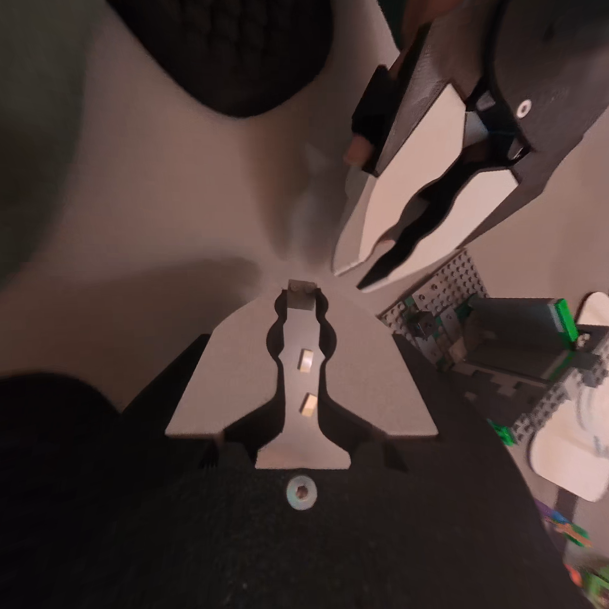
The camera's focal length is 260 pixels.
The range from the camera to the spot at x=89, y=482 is 2.1 in.
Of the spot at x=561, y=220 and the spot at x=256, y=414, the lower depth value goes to the spot at x=256, y=414.
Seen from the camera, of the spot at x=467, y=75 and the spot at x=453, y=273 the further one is the spot at x=453, y=273.
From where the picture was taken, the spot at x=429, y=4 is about 4.7 in away.
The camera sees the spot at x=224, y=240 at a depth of 7.0 in.
